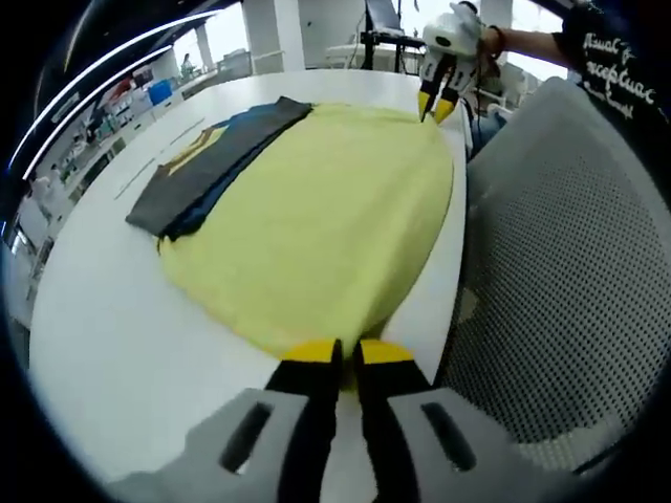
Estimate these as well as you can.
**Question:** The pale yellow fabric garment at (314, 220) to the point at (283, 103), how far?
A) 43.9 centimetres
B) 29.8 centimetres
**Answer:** B) 29.8 centimetres

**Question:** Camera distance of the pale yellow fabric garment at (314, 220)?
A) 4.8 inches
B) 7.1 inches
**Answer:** B) 7.1 inches

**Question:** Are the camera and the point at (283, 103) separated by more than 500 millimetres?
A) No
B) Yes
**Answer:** A) No

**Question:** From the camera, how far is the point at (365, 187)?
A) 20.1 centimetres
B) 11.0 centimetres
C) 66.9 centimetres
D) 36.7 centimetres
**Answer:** A) 20.1 centimetres

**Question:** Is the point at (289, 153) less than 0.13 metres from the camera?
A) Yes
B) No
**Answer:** B) No

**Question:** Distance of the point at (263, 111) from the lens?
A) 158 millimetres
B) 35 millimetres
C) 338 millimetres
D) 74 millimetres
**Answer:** C) 338 millimetres

